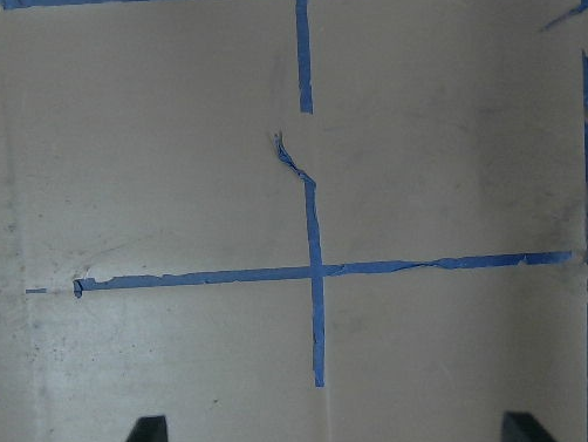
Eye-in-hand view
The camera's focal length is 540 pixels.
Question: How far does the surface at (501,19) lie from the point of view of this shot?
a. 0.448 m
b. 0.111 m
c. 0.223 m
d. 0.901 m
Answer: a. 0.448 m

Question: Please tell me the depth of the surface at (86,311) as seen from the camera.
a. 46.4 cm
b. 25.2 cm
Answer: a. 46.4 cm

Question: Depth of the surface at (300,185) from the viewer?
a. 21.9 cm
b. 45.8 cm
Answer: b. 45.8 cm

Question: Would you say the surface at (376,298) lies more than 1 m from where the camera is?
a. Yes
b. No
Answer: b. No

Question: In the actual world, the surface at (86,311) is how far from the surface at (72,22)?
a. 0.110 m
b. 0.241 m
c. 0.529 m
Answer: b. 0.241 m

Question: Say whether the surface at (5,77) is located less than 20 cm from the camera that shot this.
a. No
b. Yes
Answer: a. No

